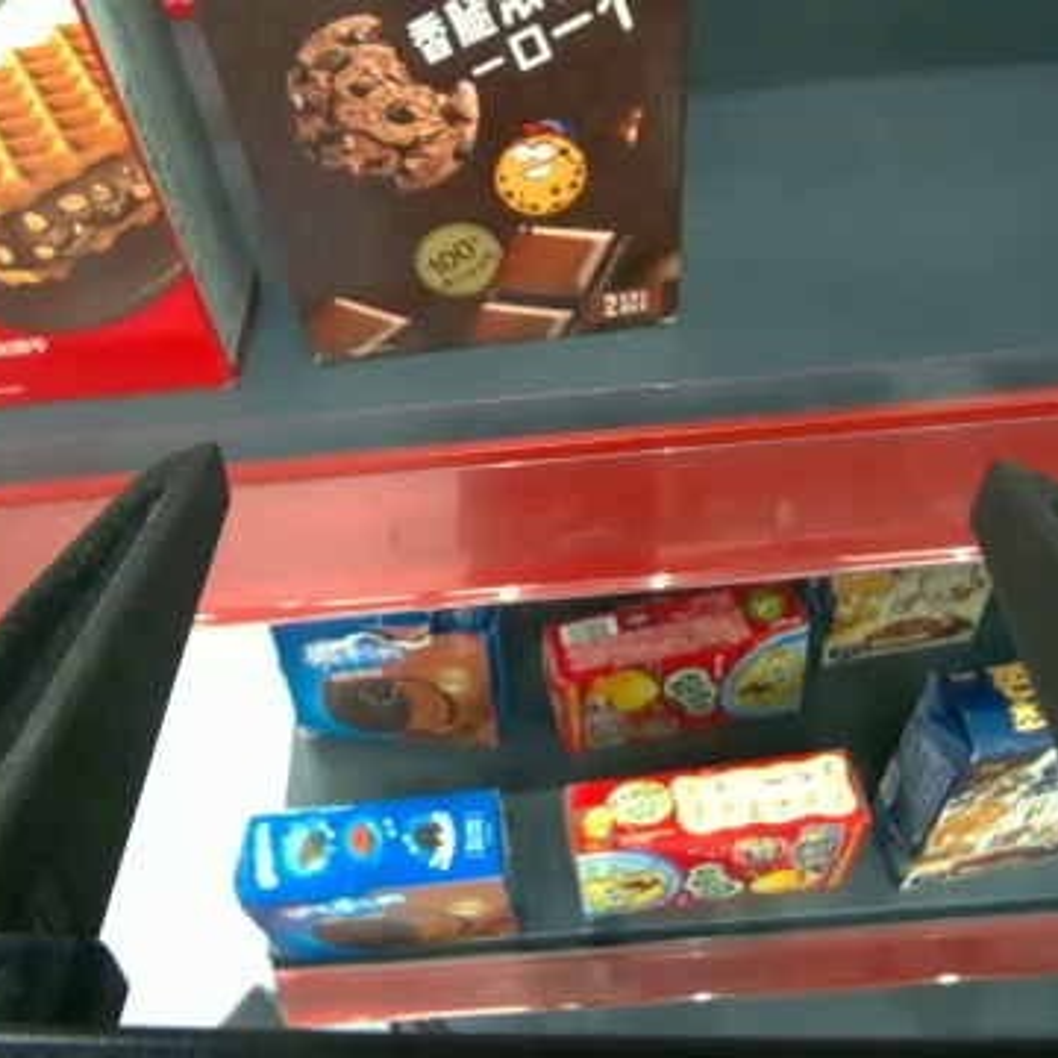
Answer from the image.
the waffle box at (459, 127) or the cookie box at (703, 836) farther away:
The cookie box.
the cookie box at (703, 836) long side:
146 mm.
